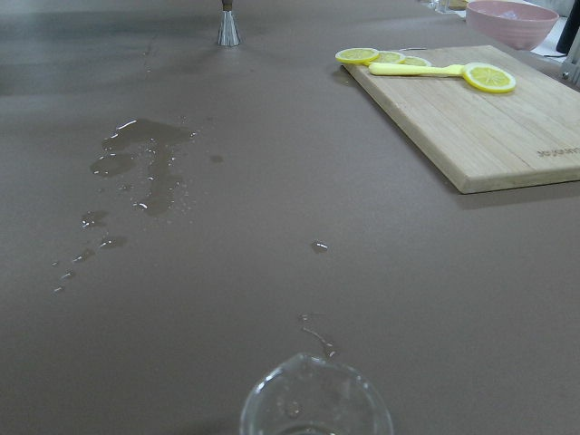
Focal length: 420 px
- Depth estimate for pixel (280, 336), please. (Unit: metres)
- ~0.237 metres
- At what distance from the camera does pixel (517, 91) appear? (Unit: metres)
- ~0.490 metres
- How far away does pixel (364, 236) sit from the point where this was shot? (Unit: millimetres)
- ~307 millimetres
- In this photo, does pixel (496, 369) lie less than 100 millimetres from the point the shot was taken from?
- No
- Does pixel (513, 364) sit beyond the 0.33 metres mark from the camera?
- No
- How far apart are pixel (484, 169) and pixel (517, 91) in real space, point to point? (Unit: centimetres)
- ~20.1 centimetres
